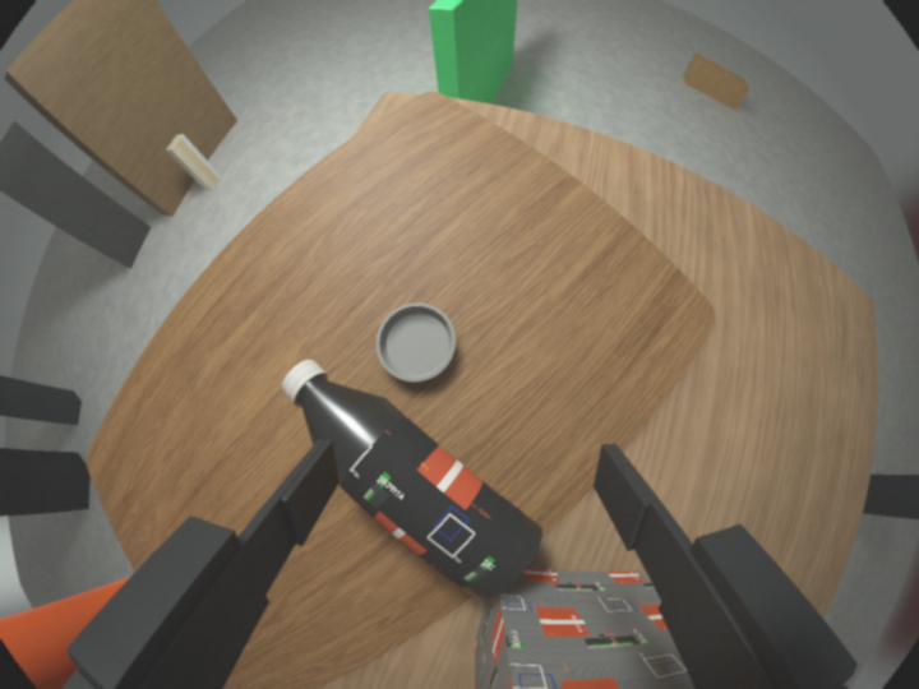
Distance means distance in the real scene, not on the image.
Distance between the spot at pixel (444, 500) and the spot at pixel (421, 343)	11.2 centimeters
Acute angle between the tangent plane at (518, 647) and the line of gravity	0°
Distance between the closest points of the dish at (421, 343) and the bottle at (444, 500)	1.9 centimeters
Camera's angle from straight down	13°
